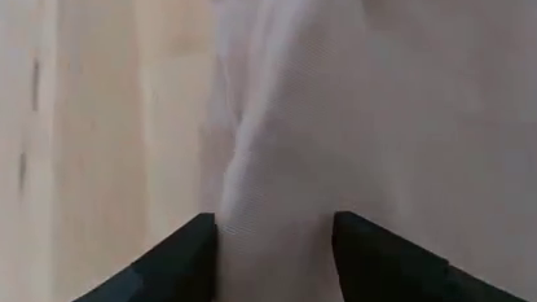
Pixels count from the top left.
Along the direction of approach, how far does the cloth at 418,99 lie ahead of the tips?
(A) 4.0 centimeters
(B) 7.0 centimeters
A
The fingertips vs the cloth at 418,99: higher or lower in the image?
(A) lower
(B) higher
A
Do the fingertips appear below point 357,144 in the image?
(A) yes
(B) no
A
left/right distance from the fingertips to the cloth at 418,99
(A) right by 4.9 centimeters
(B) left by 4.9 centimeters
A
